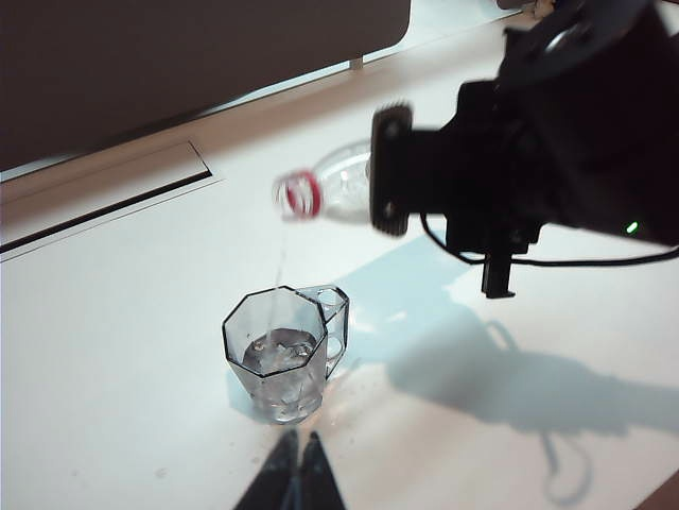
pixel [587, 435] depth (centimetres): 41.0
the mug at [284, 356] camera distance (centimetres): 44.0
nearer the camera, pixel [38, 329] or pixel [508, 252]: pixel [508, 252]
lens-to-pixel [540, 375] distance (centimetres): 44.7
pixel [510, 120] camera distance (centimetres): 27.0
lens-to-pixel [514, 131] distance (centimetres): 26.8
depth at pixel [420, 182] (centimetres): 27.9
